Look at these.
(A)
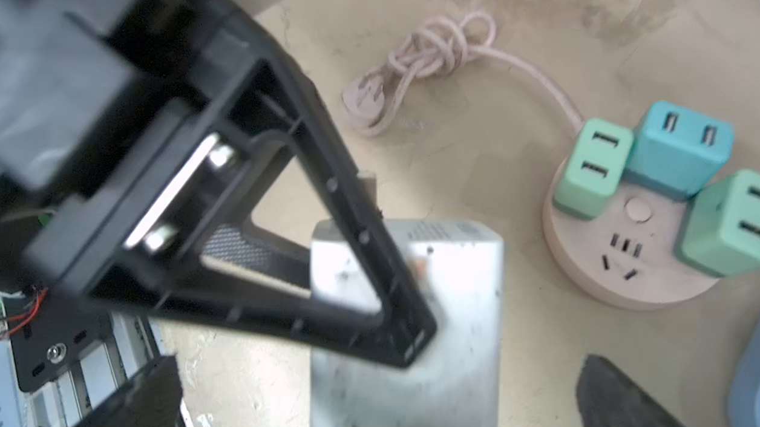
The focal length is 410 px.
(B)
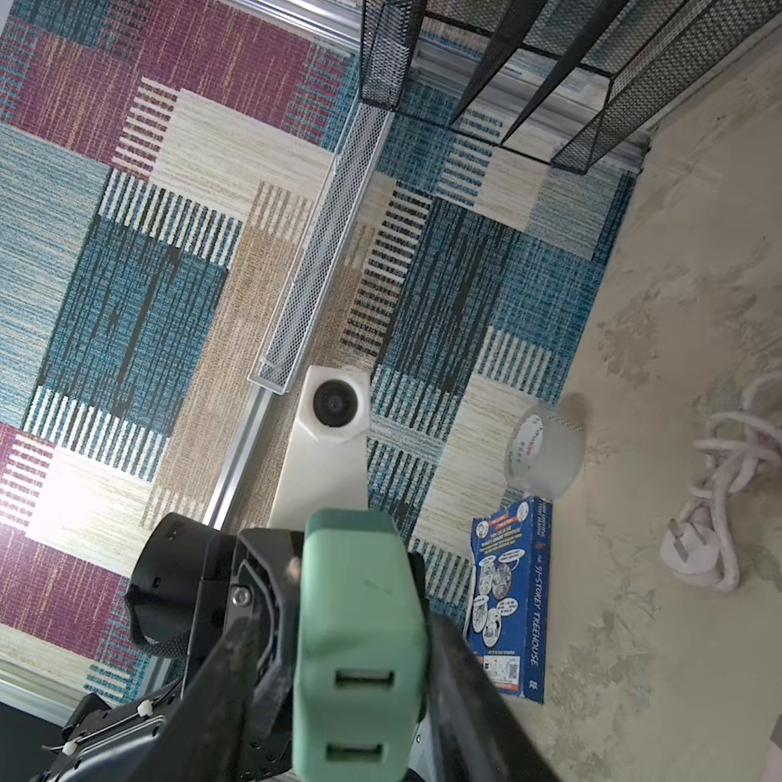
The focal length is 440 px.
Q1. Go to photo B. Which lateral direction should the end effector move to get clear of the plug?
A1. Left.

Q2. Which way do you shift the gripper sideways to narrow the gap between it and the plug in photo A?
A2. Right.

